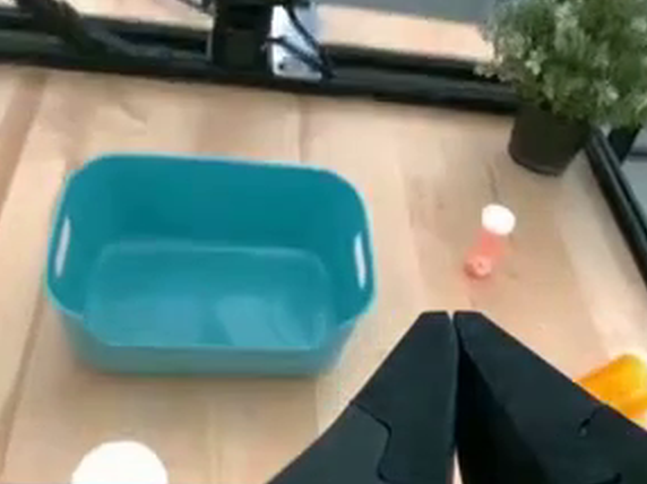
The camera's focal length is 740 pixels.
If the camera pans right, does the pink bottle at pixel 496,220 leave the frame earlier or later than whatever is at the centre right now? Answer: later
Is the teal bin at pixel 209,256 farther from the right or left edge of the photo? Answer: right
